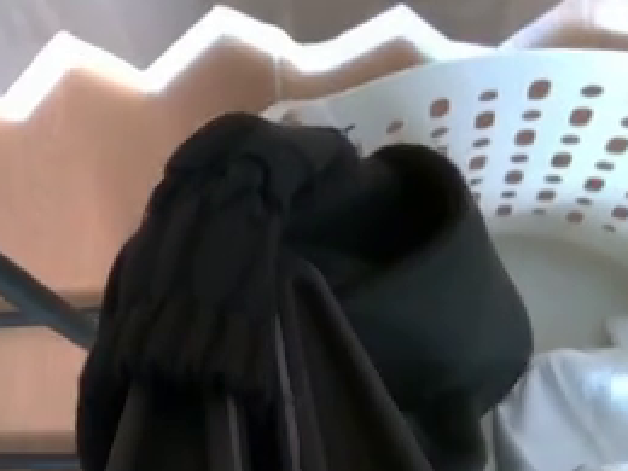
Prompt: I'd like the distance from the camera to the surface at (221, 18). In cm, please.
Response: Maybe 92.5cm.

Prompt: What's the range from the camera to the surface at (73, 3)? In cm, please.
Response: Estimated at 83.5cm.

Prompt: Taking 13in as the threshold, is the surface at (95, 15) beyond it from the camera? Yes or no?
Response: Yes.

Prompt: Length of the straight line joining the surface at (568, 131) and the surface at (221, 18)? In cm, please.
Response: 44.2cm

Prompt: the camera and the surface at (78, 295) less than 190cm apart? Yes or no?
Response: Yes.

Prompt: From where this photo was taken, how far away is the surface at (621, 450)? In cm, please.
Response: Close to 47.3cm.

